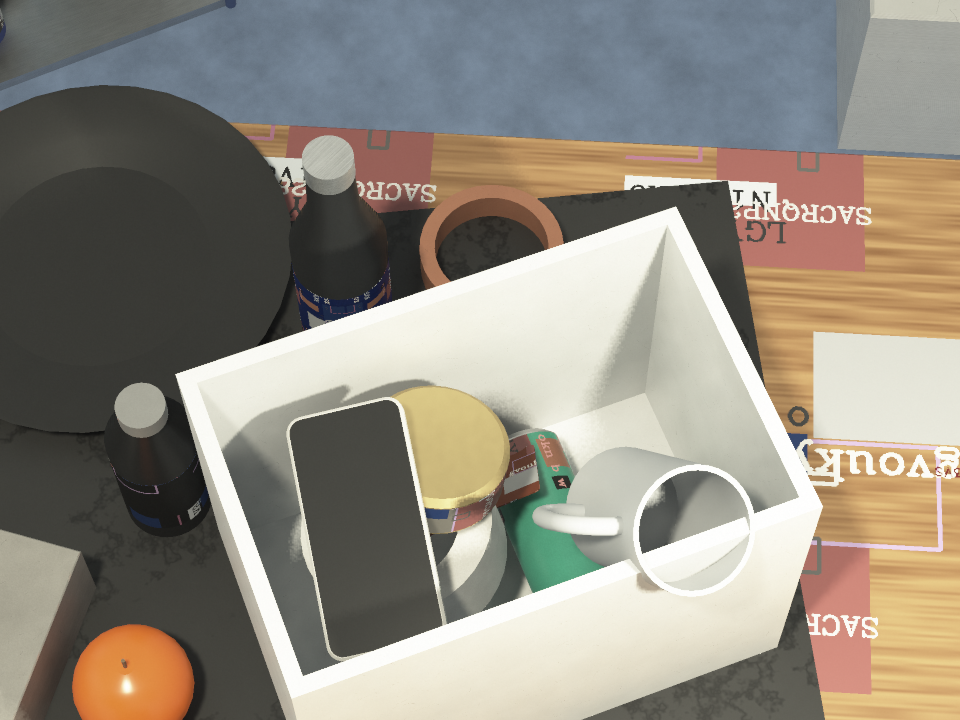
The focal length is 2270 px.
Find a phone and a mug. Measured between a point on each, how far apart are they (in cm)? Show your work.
Phone: at (365, 527), depth ≈ 126.8 cm
Mug: at (665, 517), depth ≈ 129.9 cm
Difference across the image ≈ 17.0 cm
Depth difference = 129.9 - 126.8 = 3.1 cm
Distance = sqrt(difference across the image^2 + depth difference^2) = sqrt(17.0^2 + 3.1^2) = 17.3 cm
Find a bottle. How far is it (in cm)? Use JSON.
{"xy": [156, 462], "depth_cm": 135.9}
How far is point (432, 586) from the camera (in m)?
1.256
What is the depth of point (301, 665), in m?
1.406
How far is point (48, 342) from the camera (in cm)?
150.8
